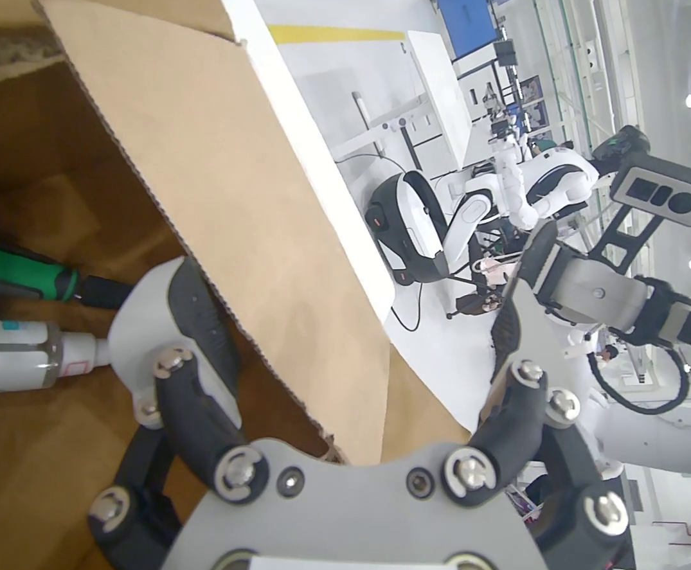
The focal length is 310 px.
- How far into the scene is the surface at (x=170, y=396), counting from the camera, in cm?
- 7.2 cm
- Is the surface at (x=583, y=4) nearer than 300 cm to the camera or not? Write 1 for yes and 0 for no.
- 0
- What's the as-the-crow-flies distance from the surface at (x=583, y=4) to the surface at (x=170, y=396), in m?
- 7.610 m
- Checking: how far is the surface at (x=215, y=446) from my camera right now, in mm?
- 66 mm
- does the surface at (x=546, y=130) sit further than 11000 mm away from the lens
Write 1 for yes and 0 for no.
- 0
